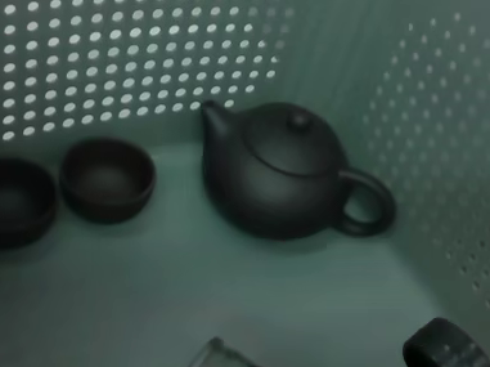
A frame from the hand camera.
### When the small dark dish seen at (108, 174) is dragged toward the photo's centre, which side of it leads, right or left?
Right.

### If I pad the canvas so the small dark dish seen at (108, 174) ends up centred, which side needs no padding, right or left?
Right.

